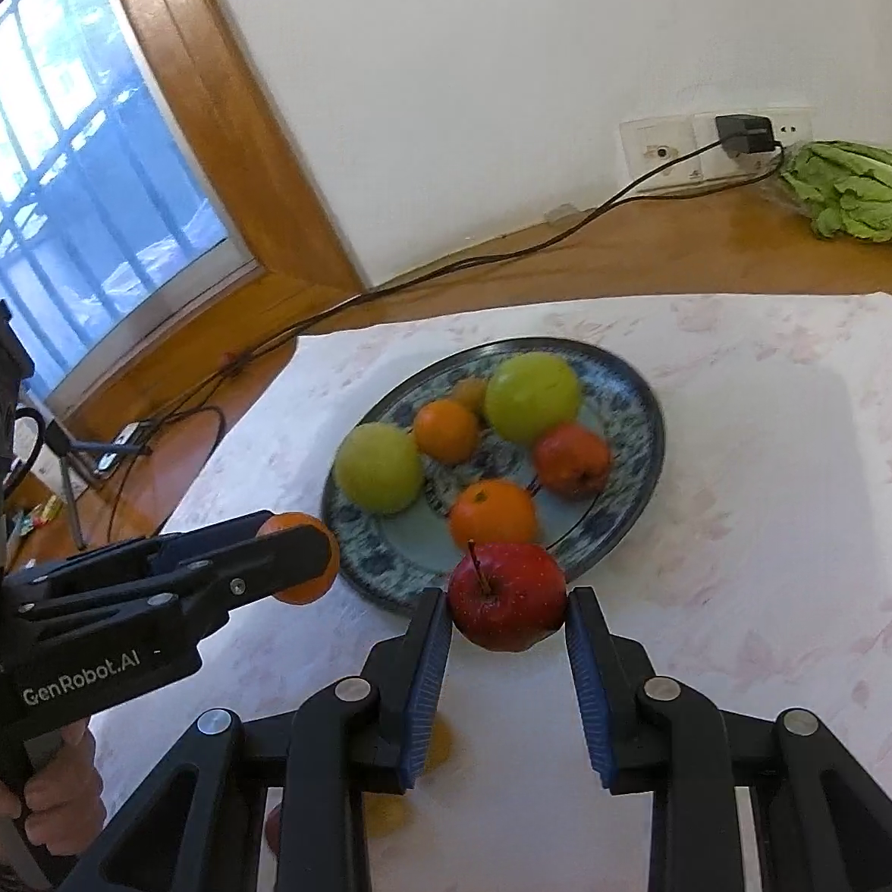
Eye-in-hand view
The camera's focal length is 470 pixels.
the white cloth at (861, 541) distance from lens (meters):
0.148
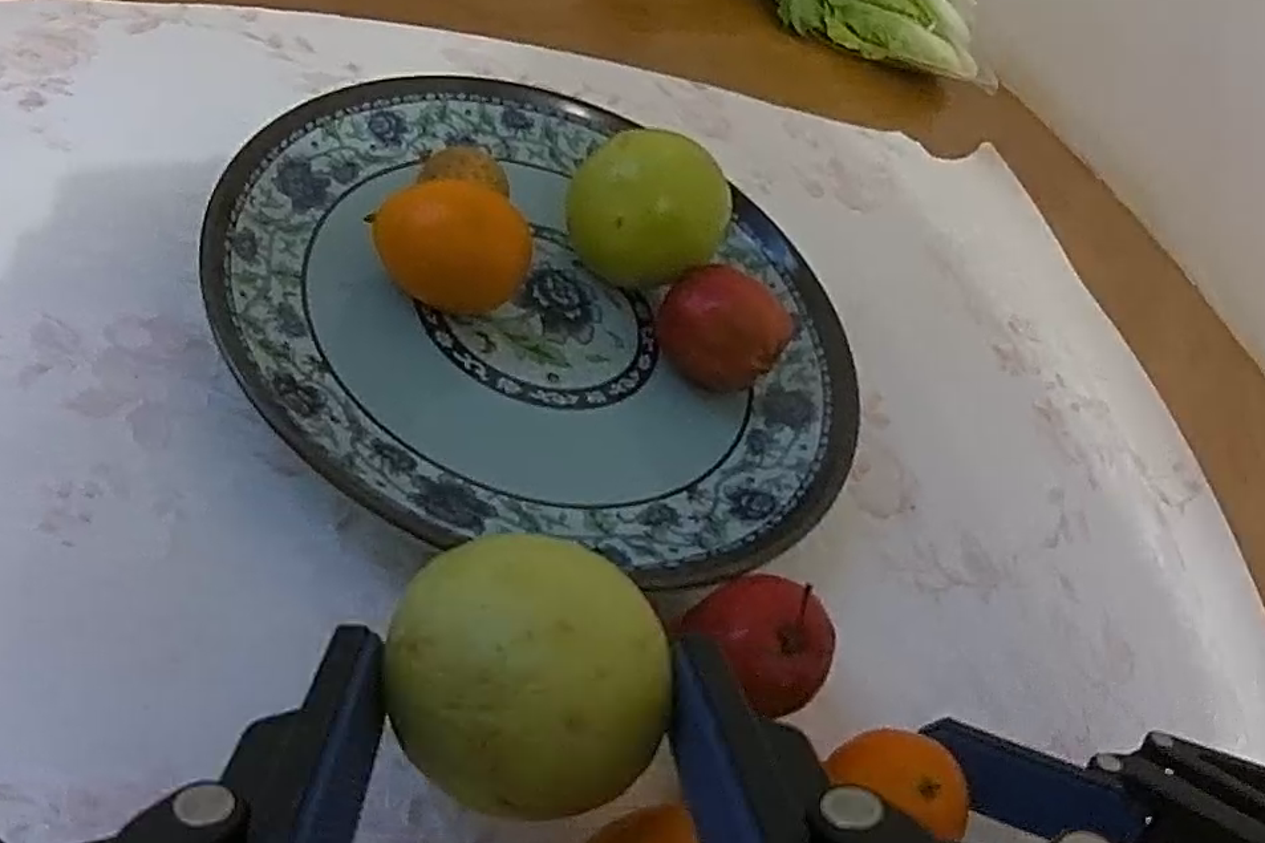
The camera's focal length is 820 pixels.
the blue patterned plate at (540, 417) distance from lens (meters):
0.190
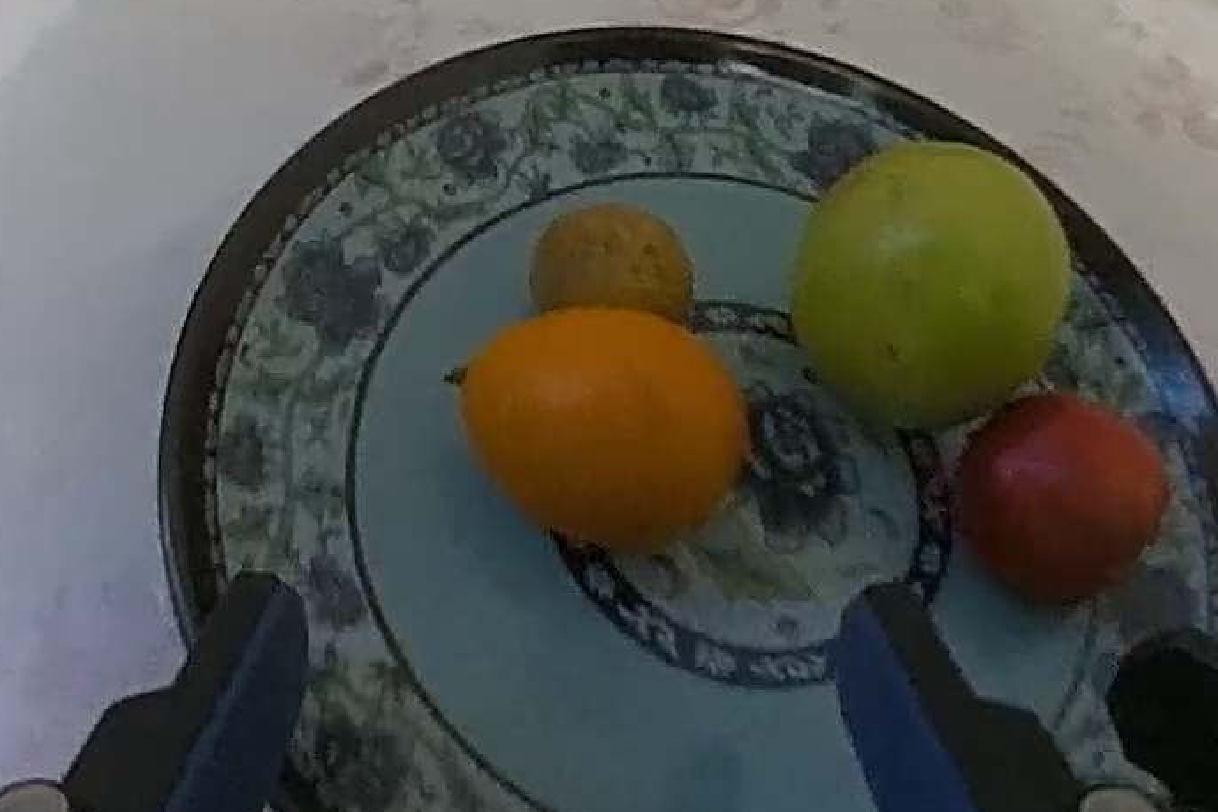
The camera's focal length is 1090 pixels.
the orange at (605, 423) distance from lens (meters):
0.137
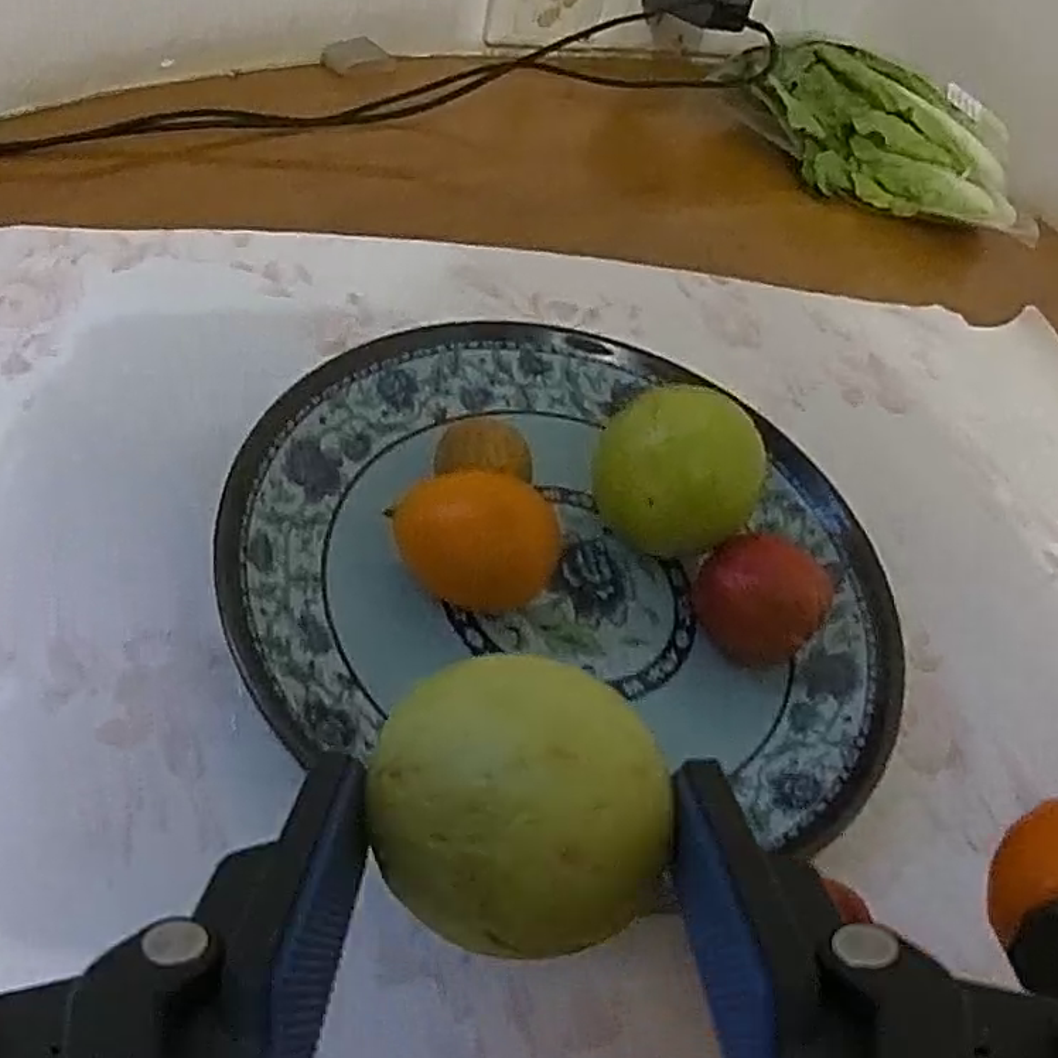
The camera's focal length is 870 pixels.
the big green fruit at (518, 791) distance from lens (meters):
0.101
